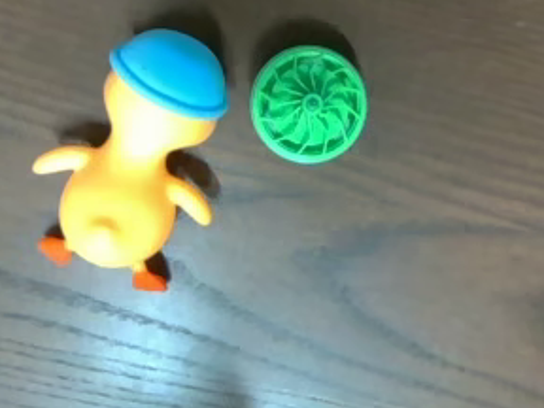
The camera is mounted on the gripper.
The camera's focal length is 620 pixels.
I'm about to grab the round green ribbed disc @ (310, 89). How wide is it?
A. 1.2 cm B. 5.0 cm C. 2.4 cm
B. 5.0 cm

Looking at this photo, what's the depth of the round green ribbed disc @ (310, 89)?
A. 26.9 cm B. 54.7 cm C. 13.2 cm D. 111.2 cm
A. 26.9 cm

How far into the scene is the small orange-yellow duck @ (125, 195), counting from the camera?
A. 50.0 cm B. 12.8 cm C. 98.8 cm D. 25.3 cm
D. 25.3 cm

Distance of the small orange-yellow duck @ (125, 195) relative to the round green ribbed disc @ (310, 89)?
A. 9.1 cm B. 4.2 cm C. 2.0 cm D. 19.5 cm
A. 9.1 cm

